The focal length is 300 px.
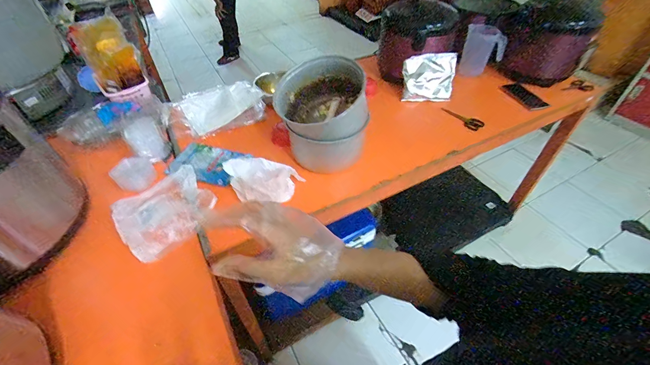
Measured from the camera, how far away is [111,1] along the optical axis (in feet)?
6.774

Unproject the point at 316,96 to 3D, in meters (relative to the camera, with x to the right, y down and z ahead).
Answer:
(-0.024, -0.242, 0.838)

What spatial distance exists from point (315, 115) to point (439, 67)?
1.634ft

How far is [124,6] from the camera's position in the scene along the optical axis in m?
2.165

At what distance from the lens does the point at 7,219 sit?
622 millimetres

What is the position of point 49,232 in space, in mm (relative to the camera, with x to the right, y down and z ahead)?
(-622, 114, 676)

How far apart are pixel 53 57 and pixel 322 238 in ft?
4.018

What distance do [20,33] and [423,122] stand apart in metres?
1.381

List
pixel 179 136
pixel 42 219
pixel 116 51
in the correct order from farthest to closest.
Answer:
pixel 116 51 → pixel 179 136 → pixel 42 219

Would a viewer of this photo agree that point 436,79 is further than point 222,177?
Yes

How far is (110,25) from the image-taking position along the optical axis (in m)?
1.021

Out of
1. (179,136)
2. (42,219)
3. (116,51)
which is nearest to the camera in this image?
(42,219)

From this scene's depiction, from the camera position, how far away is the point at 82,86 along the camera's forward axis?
44.35 inches

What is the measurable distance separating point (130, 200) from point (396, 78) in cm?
94.1

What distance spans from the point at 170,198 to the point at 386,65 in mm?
866

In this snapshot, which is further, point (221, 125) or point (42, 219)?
point (221, 125)

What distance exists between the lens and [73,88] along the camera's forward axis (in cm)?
109.9

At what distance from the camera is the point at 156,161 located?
0.862 meters

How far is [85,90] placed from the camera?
3.736ft

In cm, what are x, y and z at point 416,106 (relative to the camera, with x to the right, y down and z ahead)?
(35.2, -29.1, 114.5)

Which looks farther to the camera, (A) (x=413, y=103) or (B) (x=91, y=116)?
(A) (x=413, y=103)

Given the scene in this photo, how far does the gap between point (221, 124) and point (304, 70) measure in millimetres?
348

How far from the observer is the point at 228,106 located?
1001mm
